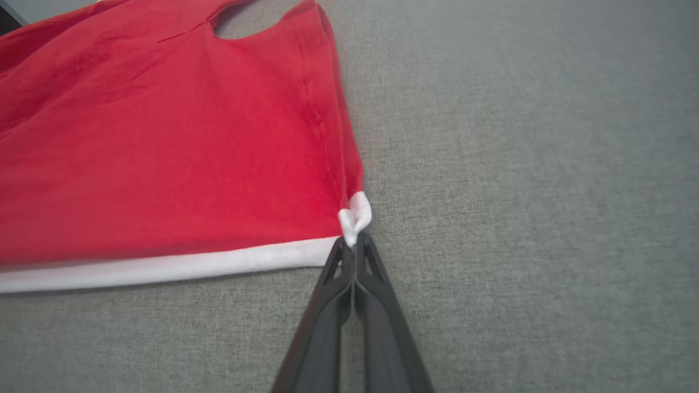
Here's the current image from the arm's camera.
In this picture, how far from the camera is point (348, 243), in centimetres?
I'd say 9.6 centimetres.
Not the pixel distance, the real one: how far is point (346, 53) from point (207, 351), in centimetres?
Straight line: 16.0 centimetres.
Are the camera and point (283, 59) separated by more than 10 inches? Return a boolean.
False
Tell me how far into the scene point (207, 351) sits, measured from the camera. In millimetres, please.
Estimated at 99 millimetres.
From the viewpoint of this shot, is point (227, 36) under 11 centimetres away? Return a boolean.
False
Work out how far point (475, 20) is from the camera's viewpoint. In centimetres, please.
Estimated at 14.6 centimetres.
